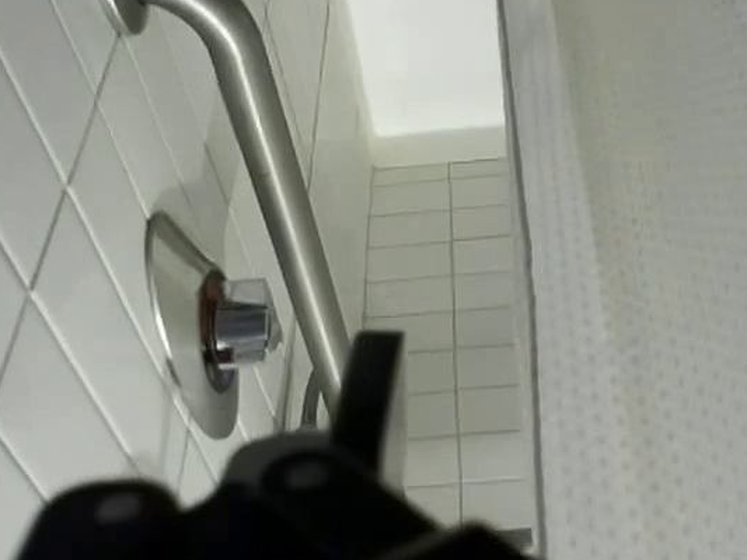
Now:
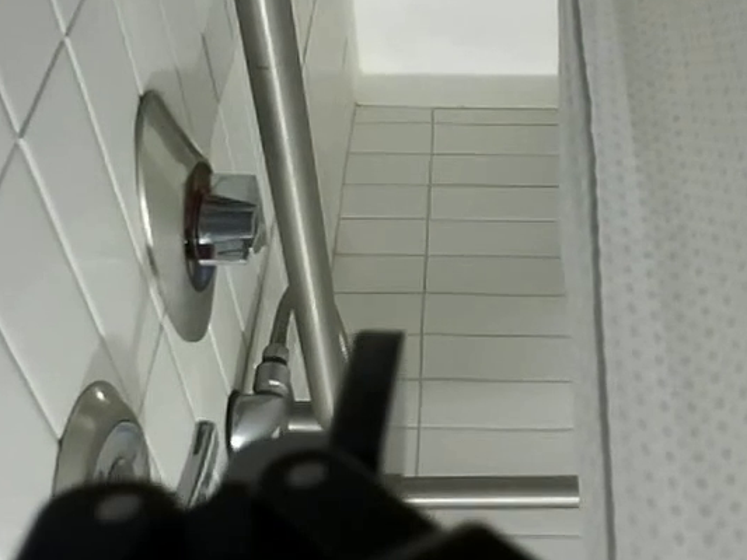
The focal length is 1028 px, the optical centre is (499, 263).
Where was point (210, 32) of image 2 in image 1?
[213, 143]
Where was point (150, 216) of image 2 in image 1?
[166, 330]
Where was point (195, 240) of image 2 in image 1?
[213, 345]
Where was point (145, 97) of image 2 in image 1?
[152, 219]
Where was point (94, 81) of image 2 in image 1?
[99, 221]
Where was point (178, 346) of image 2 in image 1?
[207, 445]
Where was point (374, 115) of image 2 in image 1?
[393, 177]
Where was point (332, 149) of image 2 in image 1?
[353, 217]
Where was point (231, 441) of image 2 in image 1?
hidden
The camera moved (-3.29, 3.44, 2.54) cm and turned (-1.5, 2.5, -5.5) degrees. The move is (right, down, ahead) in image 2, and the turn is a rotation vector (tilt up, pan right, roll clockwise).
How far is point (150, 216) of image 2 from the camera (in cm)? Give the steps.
In image 1: (166, 330)
Lens distortion: small
With the camera's turn undone = (166, 330) rotated by (1.5, -2.5, 5.5) degrees = (112, 269)
Shift in y = 269 - 216 = 53 px
Pixels from centre = 269 - 263 = 6 px
Depth = (focal length * move down - pixels from centre * move ahead) / shift = (1028 * 3.44 - 6 * 2.54) / 53 = (3536.32 - 15.24) / 53 = 3521.08 / 53 = 66.4 cm
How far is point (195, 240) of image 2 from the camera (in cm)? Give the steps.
In image 1: (213, 345)
Lens distortion: small
With the camera's turn undone = (213, 345) rotated by (1.5, -2.5, 5.5) degrees = (159, 289)
Shift in y = 289 - 240 = 49 px
Pixels from centre = 289 - 263 = 26 px
Depth = (focal length * move down - pixels from centre * move ahead) / shift = (1028 * 3.44 - 26 * 2.54) / 49 = (3536.32 - 66.04) / 49 = 3470.28 / 49 = 70.8 cm
